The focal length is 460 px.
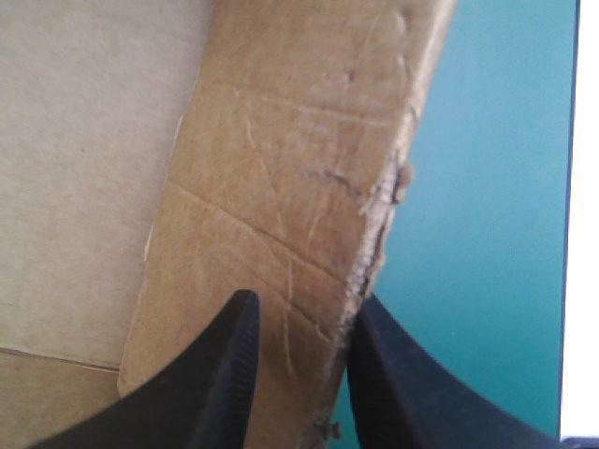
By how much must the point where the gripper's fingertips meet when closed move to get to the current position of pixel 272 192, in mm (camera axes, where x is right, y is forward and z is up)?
(-9, 10, 35)

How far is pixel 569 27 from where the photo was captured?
21.1 cm

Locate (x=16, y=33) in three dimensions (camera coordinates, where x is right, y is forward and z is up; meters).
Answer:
(-0.114, 0.189, 0.069)

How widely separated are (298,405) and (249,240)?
4.8cm

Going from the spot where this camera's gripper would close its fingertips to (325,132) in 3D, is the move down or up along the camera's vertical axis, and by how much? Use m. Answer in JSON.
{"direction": "up", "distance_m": 0.050}

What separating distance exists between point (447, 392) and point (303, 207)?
59mm

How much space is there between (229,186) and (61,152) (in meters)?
0.090

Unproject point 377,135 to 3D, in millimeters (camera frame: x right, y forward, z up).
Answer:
(18, 107, 16)

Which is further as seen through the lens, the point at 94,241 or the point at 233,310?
the point at 94,241

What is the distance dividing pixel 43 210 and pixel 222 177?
0.305 ft

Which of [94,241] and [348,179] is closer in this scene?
[348,179]

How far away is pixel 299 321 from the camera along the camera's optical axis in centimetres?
11.6

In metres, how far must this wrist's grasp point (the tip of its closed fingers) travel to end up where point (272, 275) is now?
0.015

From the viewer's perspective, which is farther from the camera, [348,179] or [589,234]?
[589,234]

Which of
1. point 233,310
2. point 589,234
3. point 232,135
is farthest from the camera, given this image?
point 589,234

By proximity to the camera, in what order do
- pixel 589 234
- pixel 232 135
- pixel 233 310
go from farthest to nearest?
pixel 589 234, pixel 232 135, pixel 233 310

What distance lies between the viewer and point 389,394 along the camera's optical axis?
0.250ft

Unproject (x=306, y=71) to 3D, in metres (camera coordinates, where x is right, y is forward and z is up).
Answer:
(0.002, 0.130, 0.037)

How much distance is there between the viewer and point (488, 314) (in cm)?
22.8

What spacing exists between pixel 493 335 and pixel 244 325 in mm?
175

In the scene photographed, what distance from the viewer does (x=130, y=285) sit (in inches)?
8.10

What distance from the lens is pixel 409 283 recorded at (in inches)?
8.78

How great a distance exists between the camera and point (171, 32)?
19.4cm

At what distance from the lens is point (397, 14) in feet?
0.358

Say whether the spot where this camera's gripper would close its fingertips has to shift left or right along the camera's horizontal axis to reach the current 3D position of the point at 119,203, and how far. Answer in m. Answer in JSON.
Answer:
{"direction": "left", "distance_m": 0.079}

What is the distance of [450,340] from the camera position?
0.750 feet

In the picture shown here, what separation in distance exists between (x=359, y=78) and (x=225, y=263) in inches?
2.79
